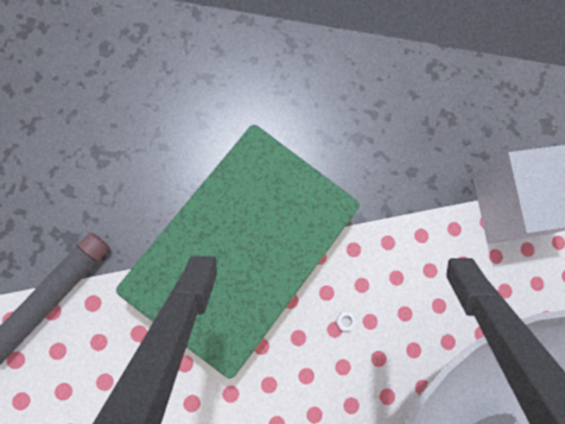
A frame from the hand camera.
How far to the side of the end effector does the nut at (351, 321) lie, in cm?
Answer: 1.7 cm right
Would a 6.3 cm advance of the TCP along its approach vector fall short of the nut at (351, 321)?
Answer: yes
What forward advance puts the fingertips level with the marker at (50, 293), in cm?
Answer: 6.8 cm
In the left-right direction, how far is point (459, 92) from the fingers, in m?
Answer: 0.088 m right
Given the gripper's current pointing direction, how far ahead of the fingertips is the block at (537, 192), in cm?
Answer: 9.4 cm
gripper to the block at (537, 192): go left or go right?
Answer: right
